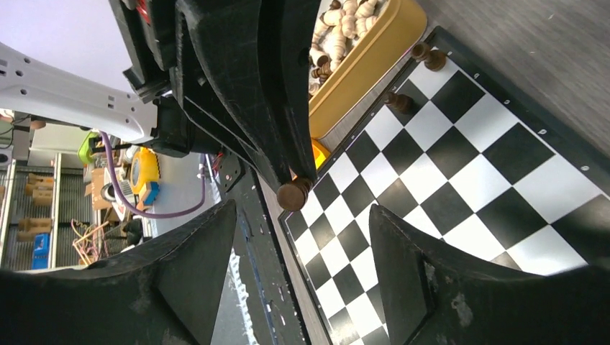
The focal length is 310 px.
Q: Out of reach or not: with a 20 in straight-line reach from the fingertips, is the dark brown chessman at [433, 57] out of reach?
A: Nope
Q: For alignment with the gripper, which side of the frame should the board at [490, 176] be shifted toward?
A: Left
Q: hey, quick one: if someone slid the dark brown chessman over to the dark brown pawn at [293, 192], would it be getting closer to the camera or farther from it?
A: Closer
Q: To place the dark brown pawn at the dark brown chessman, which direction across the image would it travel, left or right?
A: Right
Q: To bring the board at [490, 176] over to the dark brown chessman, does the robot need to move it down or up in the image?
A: Up
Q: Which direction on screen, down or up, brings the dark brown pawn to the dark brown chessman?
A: Up
